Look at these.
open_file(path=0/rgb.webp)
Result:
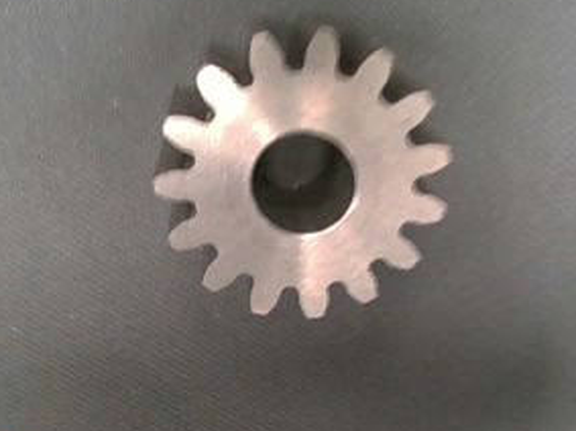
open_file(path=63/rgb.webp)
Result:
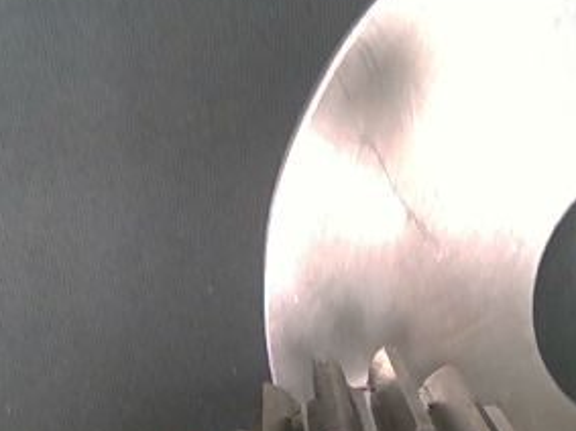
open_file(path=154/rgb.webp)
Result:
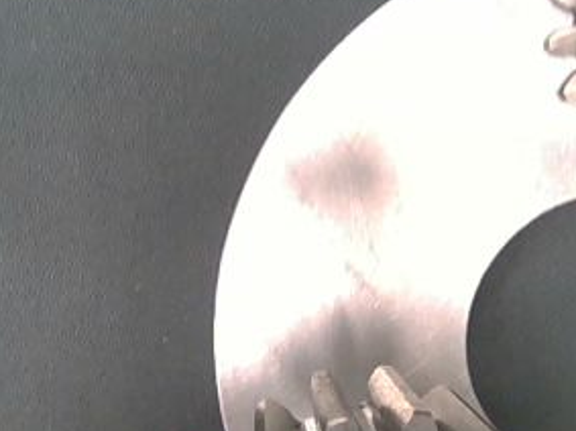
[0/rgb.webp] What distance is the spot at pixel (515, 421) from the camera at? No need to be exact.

16cm

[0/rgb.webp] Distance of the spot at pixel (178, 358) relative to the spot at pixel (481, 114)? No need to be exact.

7cm

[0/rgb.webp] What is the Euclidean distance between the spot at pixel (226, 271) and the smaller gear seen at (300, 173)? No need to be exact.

2cm

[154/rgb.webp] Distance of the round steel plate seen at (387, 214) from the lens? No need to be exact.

14cm

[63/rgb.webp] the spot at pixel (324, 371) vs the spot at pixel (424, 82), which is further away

the spot at pixel (424, 82)

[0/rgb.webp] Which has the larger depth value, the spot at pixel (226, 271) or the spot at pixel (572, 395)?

the spot at pixel (572, 395)

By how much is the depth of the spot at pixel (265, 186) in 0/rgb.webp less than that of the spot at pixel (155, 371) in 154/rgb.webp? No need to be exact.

2cm

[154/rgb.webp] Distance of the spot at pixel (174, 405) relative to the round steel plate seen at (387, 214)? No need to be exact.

5cm

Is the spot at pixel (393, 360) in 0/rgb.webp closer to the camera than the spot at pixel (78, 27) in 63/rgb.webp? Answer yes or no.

no

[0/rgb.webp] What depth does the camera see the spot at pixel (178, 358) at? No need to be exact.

15cm

